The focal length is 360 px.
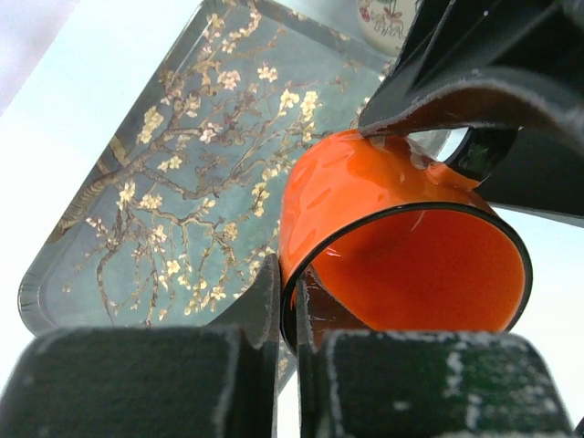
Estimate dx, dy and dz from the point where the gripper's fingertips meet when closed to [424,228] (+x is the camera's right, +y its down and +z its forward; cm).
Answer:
(6.9, -1.4, 3.4)

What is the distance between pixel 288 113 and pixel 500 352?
1.194 ft

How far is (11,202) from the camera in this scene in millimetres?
436

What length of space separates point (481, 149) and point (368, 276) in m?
0.097

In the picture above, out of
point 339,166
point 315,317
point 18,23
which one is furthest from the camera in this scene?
point 18,23

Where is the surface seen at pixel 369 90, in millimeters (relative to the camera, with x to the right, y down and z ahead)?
(75, -133, 361)

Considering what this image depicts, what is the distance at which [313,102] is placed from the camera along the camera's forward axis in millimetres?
370

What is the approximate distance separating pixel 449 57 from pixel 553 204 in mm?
65

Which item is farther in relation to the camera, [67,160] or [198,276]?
[67,160]

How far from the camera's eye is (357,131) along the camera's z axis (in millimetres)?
155

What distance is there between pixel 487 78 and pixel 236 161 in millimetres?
323

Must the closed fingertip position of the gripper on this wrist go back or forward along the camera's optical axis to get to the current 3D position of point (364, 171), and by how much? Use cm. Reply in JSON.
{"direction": "back", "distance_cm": 2.4}

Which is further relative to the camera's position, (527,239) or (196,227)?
(196,227)

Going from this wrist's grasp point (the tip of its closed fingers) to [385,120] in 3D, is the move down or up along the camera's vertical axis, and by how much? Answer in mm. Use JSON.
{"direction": "up", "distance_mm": 53}

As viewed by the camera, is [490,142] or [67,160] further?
[67,160]

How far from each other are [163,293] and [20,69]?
343 mm

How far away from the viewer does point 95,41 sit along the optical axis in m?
0.439

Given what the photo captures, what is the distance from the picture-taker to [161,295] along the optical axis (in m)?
0.377

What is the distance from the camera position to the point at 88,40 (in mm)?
441

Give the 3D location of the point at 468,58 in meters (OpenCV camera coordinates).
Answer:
(0.044, -0.041, 0.089)

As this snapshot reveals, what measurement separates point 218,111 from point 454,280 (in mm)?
314

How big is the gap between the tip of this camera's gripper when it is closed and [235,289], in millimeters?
227

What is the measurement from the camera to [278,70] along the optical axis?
1.253 ft

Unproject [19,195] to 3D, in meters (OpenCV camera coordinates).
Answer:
(-0.340, -0.032, 0.435)

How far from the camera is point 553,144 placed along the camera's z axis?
131 mm

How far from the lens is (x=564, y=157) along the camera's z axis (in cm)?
12.6

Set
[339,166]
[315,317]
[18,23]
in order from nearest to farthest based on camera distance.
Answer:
[315,317]
[339,166]
[18,23]
